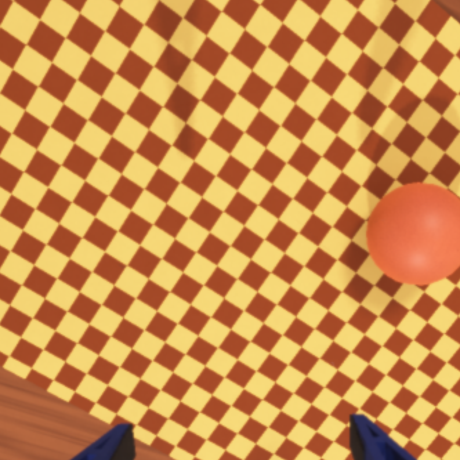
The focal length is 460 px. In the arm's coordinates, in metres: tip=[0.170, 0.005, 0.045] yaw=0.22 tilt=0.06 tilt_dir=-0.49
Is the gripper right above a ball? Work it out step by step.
Ball: at (419, 234)
Where the gripper would land: (242, 338)
Error right in the image ~ 0.069 m
Error up in the image ~ 0.054 m
Image right, in the arm's axes = (cos(yaw), sin(yaw)) = (cos(0.22), sin(0.22)) = (0.976, 0.218)
Image up, in the arm's axes = (-sin(yaw), cos(yaw)) = (-0.218, 0.976)
Move = error right * image right + error up * image up = 0.069 * (0.976, 0.218) + 0.054 * (-0.218, 0.976) = (0.056, 0.068) m
New position = tip + move = (0.170, 0.005) + (0.056, 0.068) = (0.226, 0.073) m
Distance to move = sqrt(0.056**2 + 0.068**2) = 0.088 m
Lined up (within 0.02 m)? 0.088 >= 0.02, so no
